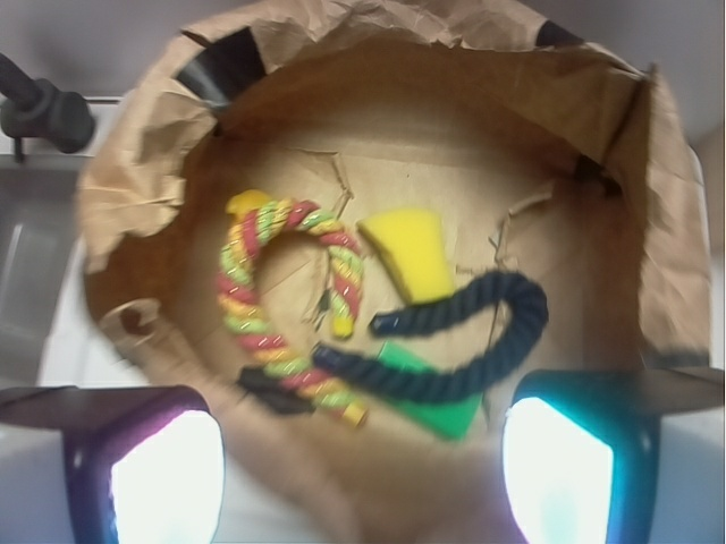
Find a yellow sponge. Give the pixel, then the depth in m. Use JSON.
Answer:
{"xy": [411, 251], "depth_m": 0.227}

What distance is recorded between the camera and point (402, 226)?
232 millimetres

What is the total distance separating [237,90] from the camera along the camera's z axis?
17.4 cm

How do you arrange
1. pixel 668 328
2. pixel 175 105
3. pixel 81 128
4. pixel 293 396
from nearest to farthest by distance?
pixel 668 328, pixel 175 105, pixel 293 396, pixel 81 128

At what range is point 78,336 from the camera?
249 mm

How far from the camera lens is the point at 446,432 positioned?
0.678 feet

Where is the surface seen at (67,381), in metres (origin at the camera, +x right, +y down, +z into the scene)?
(-0.190, 0.071, 0.244)

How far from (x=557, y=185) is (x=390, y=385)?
167 millimetres

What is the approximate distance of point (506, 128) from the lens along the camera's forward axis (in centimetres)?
23.2

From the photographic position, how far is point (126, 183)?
15.6 cm

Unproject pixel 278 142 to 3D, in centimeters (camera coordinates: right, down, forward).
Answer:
(-4.6, -9.4, 25.9)

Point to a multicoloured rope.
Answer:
[256, 306]

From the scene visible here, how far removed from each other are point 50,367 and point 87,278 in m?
0.17

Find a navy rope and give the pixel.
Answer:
(522, 328)

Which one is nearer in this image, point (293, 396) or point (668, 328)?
point (668, 328)

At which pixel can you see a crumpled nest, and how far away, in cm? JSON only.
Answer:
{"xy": [136, 169], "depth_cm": 15.6}

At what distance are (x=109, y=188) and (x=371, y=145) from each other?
0.16 m

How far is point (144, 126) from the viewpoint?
15.6 centimetres

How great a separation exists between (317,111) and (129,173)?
5.28 inches

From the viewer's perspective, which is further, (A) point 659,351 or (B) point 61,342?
(B) point 61,342

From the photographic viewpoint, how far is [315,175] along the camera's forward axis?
0.837 feet

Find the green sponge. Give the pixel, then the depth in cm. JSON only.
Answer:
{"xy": [437, 407], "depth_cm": 20.9}
